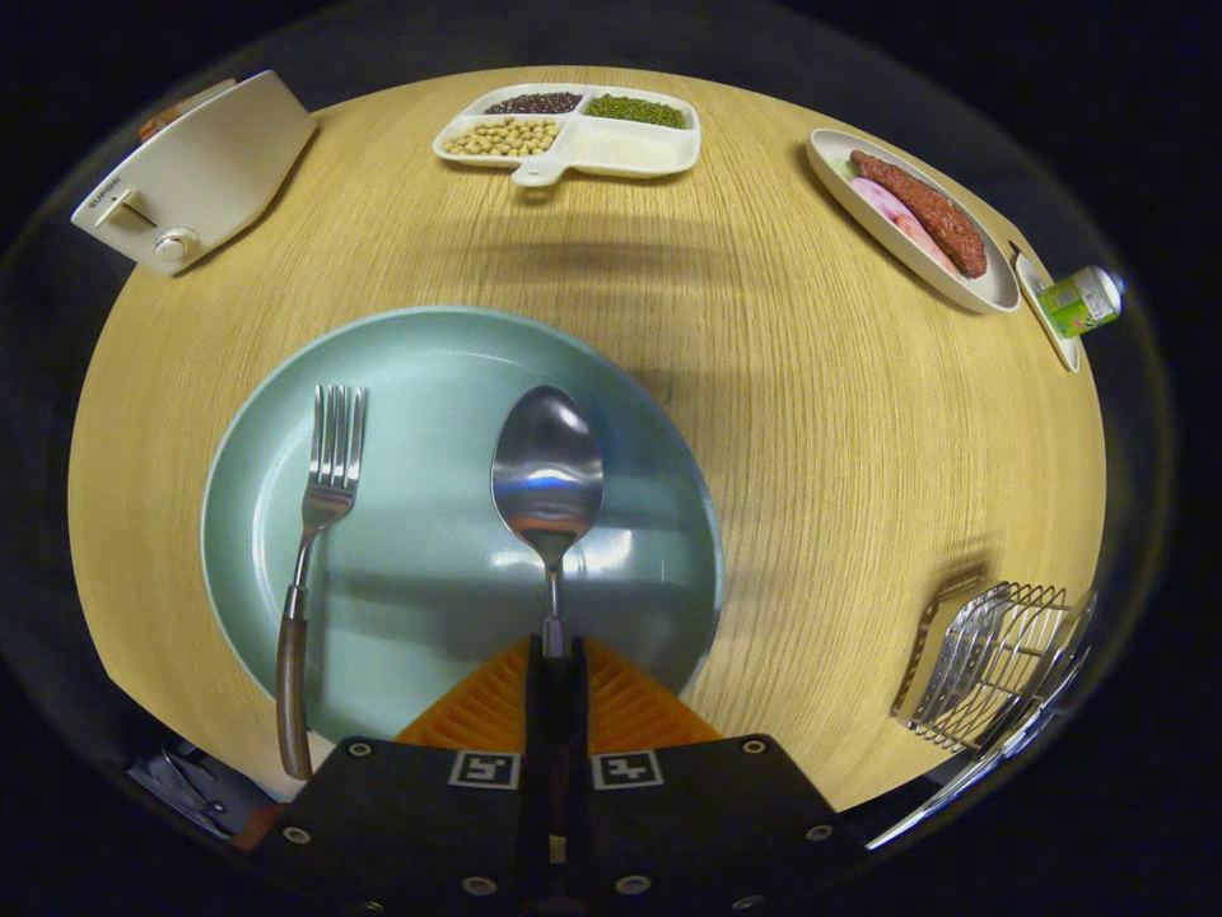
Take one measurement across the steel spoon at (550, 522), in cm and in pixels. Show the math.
Actual span ≈ 3.1 cm
Opposite edges: (504, 522), (593, 522)
Span in pixels = 593 - 504 = 89 px
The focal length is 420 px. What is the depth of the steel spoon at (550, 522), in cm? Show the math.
Distance = focal length × actual span / span in pixels = 420 × 3.1 / 89 = 14.6 cm
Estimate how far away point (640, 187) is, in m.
0.176
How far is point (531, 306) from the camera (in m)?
0.171
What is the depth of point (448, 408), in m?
0.157
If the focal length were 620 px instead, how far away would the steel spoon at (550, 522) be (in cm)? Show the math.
Distance = focal length × actual span / span in pixels = 620 × 3.1 / 89 = 21.6 cm
